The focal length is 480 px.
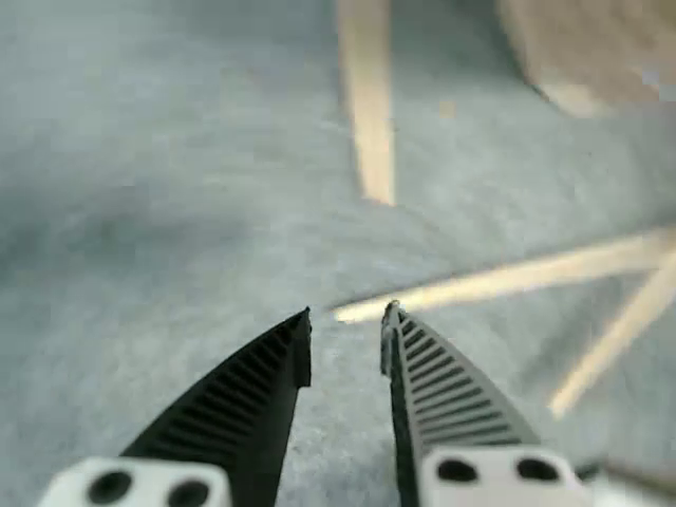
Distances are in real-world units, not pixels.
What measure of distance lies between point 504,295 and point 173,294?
129mm

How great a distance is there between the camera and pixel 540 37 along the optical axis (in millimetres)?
149

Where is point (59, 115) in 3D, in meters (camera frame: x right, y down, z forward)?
(-0.099, -0.049, 0.170)

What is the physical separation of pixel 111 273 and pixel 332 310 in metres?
0.089

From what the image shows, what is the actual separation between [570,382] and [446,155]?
0.105m

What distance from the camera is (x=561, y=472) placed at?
72mm

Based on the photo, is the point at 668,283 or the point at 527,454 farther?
the point at 668,283

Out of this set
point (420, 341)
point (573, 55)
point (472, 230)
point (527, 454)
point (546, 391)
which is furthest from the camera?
point (546, 391)

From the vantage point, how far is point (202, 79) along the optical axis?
0.162 metres

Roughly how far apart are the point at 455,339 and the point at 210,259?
10.1 cm

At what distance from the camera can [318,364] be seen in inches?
7.77

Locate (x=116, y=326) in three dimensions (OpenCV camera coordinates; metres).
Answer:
(-0.091, 0.030, 0.199)

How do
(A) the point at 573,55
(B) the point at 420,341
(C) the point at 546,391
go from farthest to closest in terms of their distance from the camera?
(C) the point at 546,391 > (A) the point at 573,55 > (B) the point at 420,341

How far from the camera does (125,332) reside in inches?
7.85

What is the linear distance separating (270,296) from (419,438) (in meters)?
0.114

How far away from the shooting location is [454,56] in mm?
153

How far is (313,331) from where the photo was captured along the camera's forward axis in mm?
192

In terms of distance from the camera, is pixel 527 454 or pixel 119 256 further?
pixel 119 256

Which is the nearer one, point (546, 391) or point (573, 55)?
point (573, 55)

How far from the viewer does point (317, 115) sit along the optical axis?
6.42 inches

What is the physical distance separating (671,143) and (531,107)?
47mm

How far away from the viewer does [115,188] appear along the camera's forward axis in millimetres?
178

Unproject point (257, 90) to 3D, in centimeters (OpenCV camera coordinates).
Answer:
(-2.7, -5.5, 16.2)
